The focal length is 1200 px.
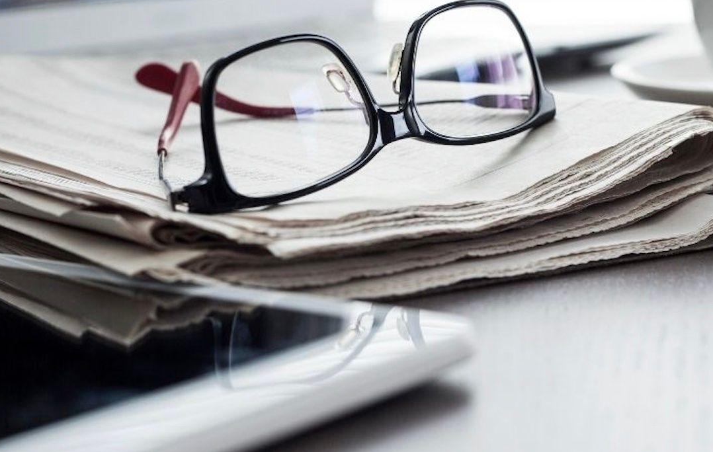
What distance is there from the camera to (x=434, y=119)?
537 mm

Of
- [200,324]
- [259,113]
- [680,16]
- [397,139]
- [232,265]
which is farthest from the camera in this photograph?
[680,16]

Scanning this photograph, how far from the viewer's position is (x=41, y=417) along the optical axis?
0.27 m

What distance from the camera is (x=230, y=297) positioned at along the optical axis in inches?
14.0

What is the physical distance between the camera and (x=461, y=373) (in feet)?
1.10

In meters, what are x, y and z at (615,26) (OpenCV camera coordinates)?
(0.26, -0.20, 1.20)

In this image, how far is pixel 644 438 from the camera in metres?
0.29

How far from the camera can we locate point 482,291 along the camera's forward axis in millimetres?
413

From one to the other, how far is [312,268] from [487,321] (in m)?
0.06

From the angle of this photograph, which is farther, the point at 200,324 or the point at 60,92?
the point at 60,92

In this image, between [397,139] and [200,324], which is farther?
[397,139]

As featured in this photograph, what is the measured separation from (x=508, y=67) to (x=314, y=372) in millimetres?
304

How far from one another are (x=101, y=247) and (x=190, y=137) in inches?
7.4

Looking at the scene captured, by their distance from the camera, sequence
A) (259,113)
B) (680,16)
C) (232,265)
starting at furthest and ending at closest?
(680,16) → (259,113) → (232,265)

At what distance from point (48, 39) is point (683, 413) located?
31.8 inches

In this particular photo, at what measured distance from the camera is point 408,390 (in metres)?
0.31

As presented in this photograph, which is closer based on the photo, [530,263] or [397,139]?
[530,263]

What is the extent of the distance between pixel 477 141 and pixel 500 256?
0.10 m

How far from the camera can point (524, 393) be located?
1.05ft

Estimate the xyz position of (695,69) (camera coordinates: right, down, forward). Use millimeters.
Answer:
(221, -102, 778)

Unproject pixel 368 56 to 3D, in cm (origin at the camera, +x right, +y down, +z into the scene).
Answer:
(1, -12, 87)

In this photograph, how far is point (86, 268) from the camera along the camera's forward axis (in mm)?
401

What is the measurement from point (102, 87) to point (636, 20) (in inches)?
60.2
